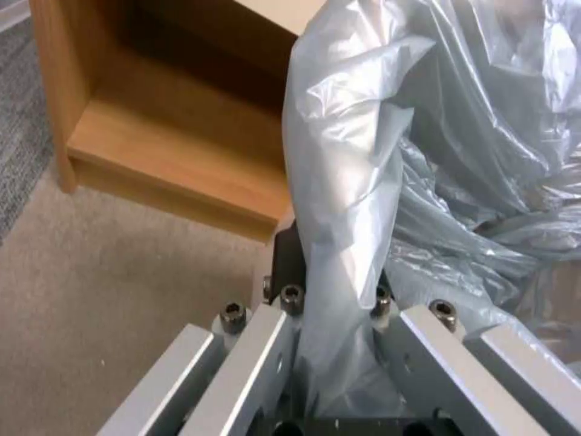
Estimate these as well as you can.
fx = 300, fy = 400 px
| the spot at (180, 93) distance from viewpoint | 19.4 in |
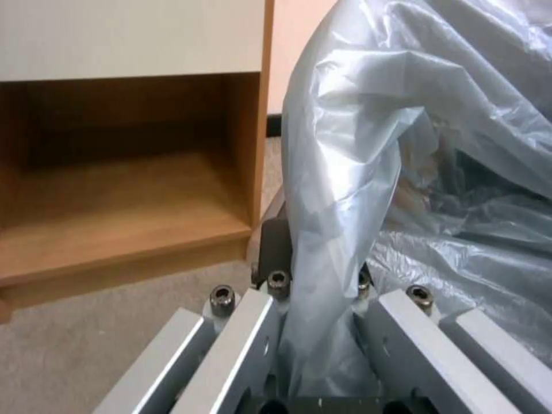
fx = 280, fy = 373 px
| the spot at (243, 25) distance from viewpoint | 12.3 in |
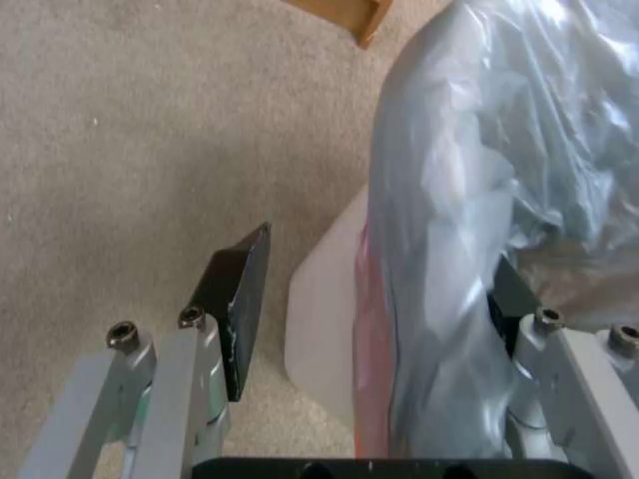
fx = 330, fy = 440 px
| the spot at (168, 38) distance from viewpoint | 14.0 in |
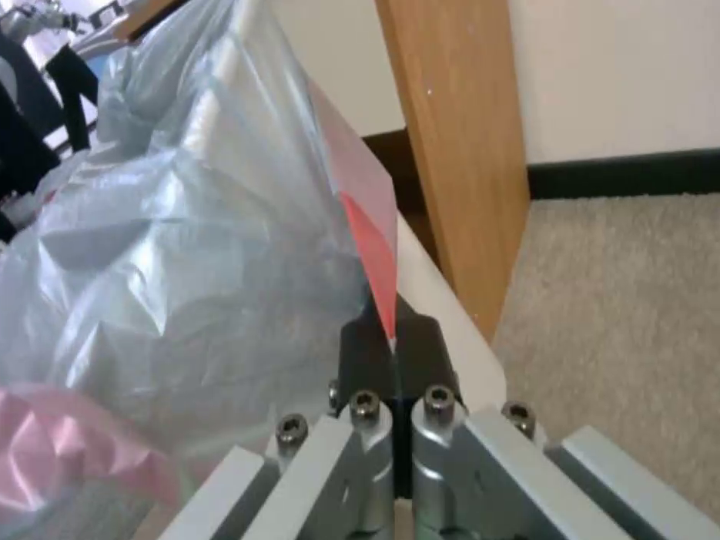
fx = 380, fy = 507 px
| the spot at (548, 340) distance from viewpoint | 19.6 in |
